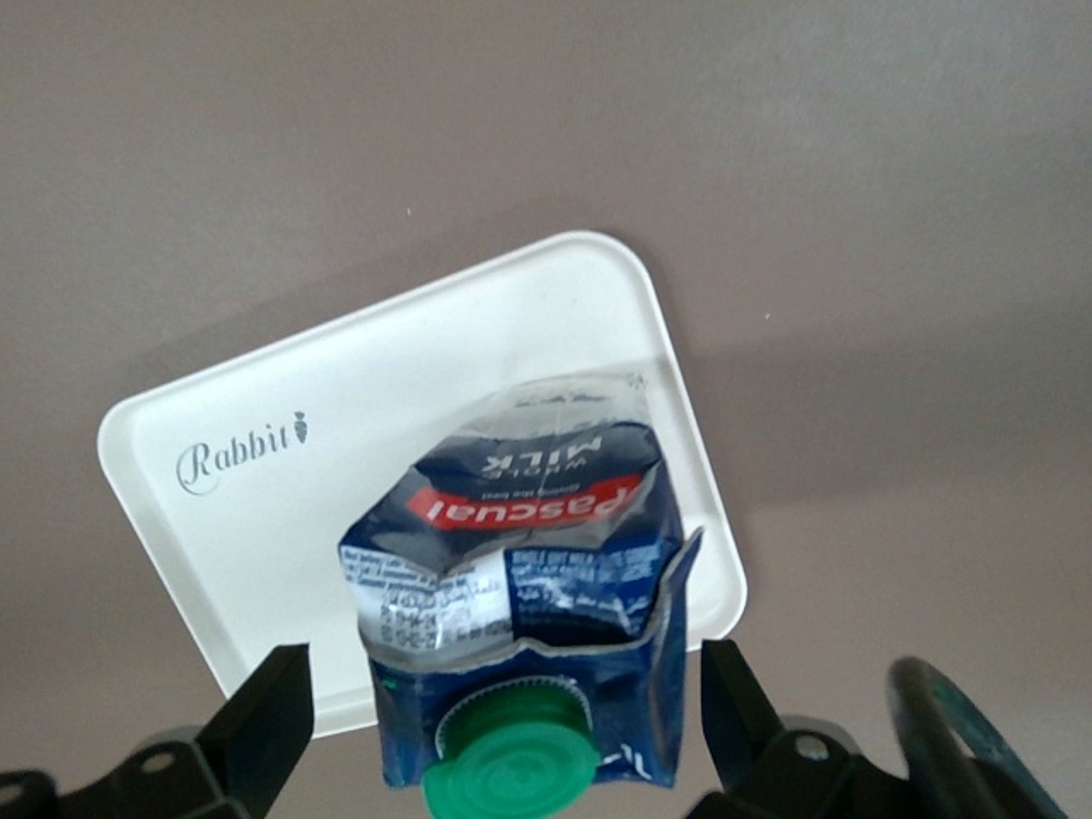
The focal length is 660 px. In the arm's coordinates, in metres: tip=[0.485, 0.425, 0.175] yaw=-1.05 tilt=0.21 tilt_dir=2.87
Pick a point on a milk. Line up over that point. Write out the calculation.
Milk: pixel (512, 563)
Where the gripper would land: (506, 652)
Error right in the picture ≈ 0.009 m
Error up in the picture ≈ 0.041 m
Picture right, in the arm's axes = (cos(yaw), sin(yaw)) = (cos(-1.05), sin(-1.05)) = (0.498, -0.867)
Picture up, in the arm's axes = (-sin(yaw), cos(yaw)) = (0.867, 0.498)
Move = error right × picture right + error up × picture up = 0.009 × (0.498, -0.867) + 0.041 × (0.867, 0.498) = (0.040, 0.013) m
Target = tip + move = (0.485, 0.425) + (0.040, 0.013) = (0.525, 0.438) m
Length of the move = √(0.040² + 0.013²) = 0.042 m
Already lined up (within 0.02 m)? 0.042 ≥ 0.02, so no
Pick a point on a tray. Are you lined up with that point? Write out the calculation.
Tray: pixel (290, 495)
Where the gripper would land: (506, 652)
Error right in the picture ≈ -0.148 m
Error up in the picture ≈ -0.028 m (measured in the arm's xy plane; from this camera angle, the point appears above the landing spot)
Picture right, in the arm's axes = (cos(yaw), sin(yaw)) = (cos(-1.05), sin(-1.05)) = (0.498, -0.867)
Picture up, in the arm's axes = (-sin(yaw), cos(yaw)) = (0.867, 0.498)
Move = error right × picture right + error up × picture up = -0.148 × (0.498, -0.867) + (-0.028) × (0.867, 0.498) = (-0.098, 0.114) m
Target = tip + move = (0.485, 0.425) + (-0.098, 0.114) = (0.387, 0.539) m
Length of the move = √((-0.098)² + 0.114²) = 0.150 m
Lined up (within 0.02 m)? 0.150 ≥ 0.02, so no
